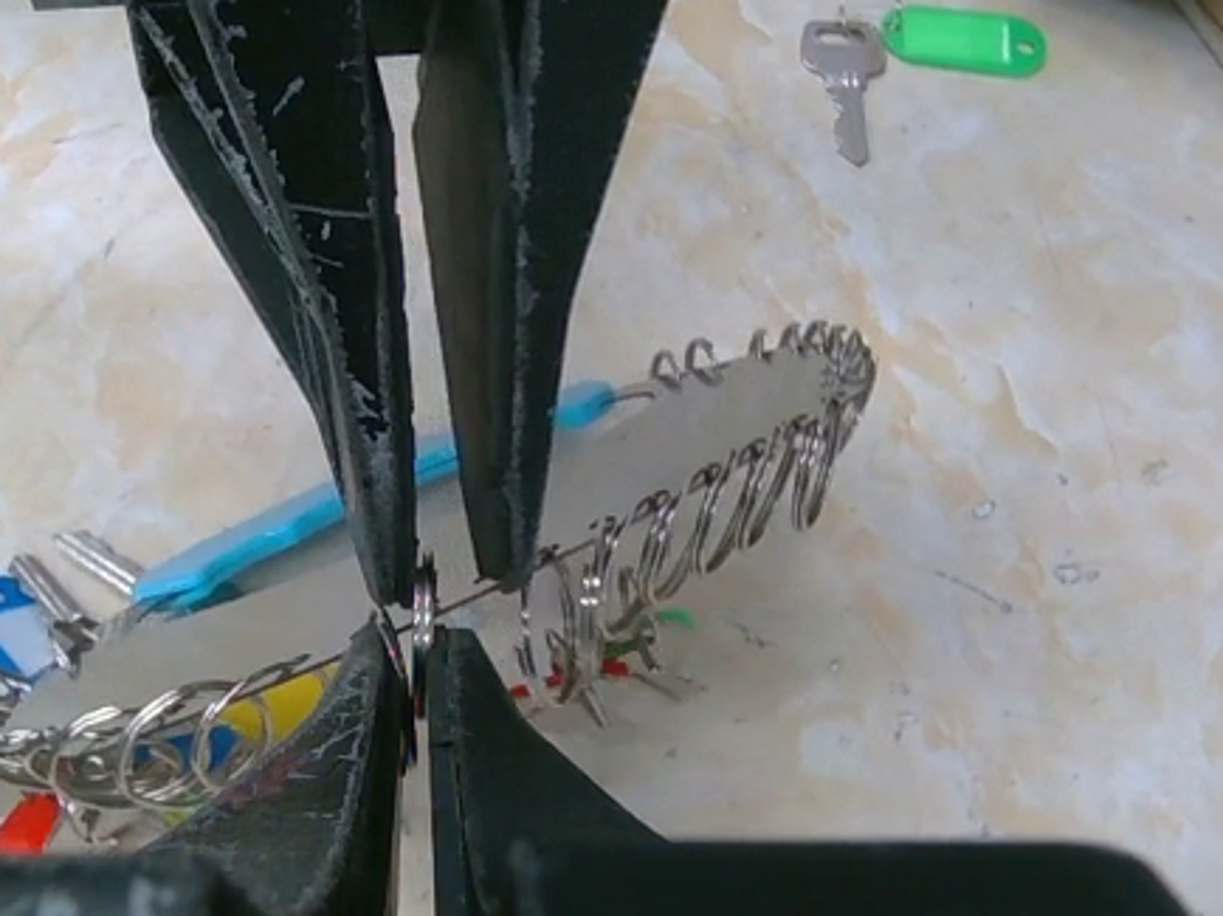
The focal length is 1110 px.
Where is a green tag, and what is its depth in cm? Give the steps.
Position in the image: (928, 35)
Edges: (884, 28), (1046, 51)
Apparent size = √((1046 - 884)² + (51 - 28)²) = 164 px
True size ≈ 4.8 cm
Distance from the camera = focal length · true size / apparent size = 1110 · 4.8 / 164 = 32.5 cm
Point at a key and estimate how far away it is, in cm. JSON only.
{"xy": [841, 49], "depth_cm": 32.7}
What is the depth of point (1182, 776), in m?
0.243
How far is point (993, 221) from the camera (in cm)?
30.3
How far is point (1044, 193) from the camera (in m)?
0.307
